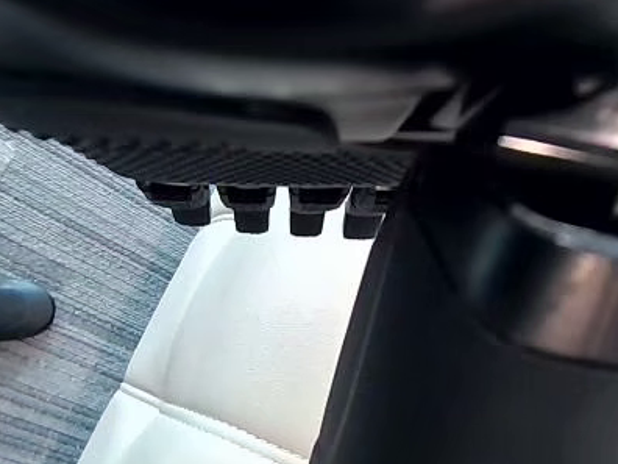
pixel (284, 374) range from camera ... 293 mm
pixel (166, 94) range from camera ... 49 mm
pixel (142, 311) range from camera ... 627 mm
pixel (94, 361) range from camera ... 585 mm
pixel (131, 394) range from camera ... 398 mm
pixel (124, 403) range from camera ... 402 mm
